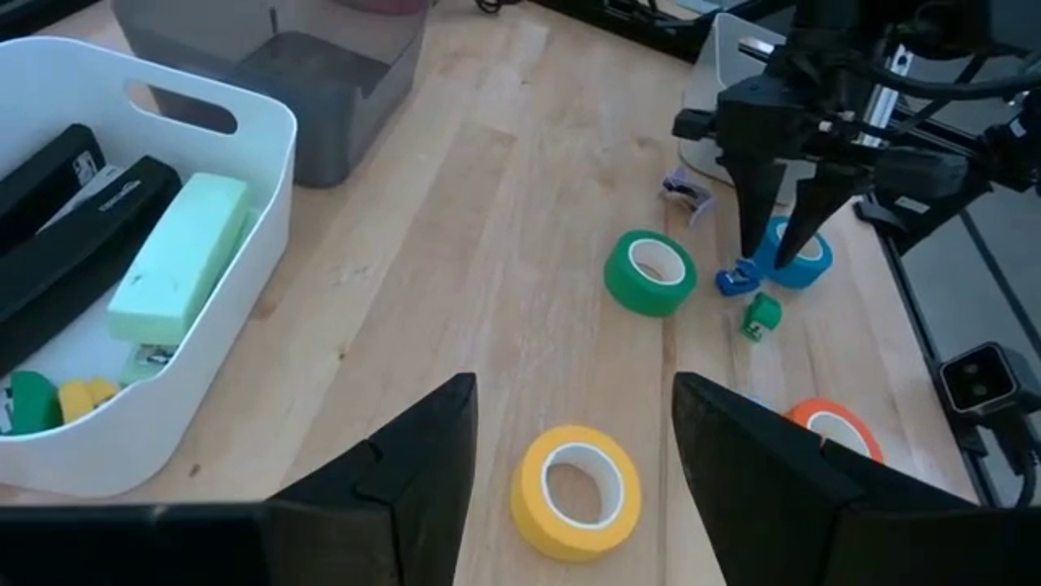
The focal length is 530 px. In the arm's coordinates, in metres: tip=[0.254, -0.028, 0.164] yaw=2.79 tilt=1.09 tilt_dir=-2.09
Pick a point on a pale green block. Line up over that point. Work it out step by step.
Pale green block: at (181, 258)
Going straight down, the gripper lands at: (434, 583)
Gap right in the image ≈ -0.138 m
Gap up in the image ≈ 0.112 m
Image right, in the arm's axes = (cos(yaw), sin(yaw)) = (cos(2.79), sin(2.79)) = (-0.939, 0.344)
Image up, in the arm's axes = (-sin(yaw), cos(yaw)) = (-0.344, -0.939)
Move = gap right * image right + gap up * image up = -0.138 * (-0.939, 0.344) + 0.112 * (-0.344, -0.939) = (0.091, -0.153) m
Goal = tip + move = (0.254, -0.028) + (0.091, -0.153) = (0.345, -0.181) m
Length of the move = sqrt(0.091^2 + (-0.153)^2) = 0.178 m
Lined up before the move (within 0.02 m)? 0.178 >= 0.02, so no
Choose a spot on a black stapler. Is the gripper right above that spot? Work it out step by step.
Black stapler: at (101, 238)
Going straight down, the gripper lands at: (434, 583)
Gap right in the image ≈ -0.184 m
Gap up in the image ≈ 0.130 m
Image right, in the arm's axes = (cos(yaw), sin(yaw)) = (cos(2.79), sin(2.79)) = (-0.939, 0.344)
Image up, in the arm's axes = (-sin(yaw), cos(yaw)) = (-0.344, -0.939)
Move = gap right * image right + gap up * image up = -0.184 * (-0.939, 0.344) + 0.130 * (-0.344, -0.939) = (0.128, -0.185) m
Goal = tip + move = (0.254, -0.028) + (0.128, -0.185) = (0.382, -0.213) m
Length of the move = sqrt(0.128^2 + (-0.185)^2) = 0.225 m
Lined up (within 0.02 m)? 0.225 >= 0.02, so no
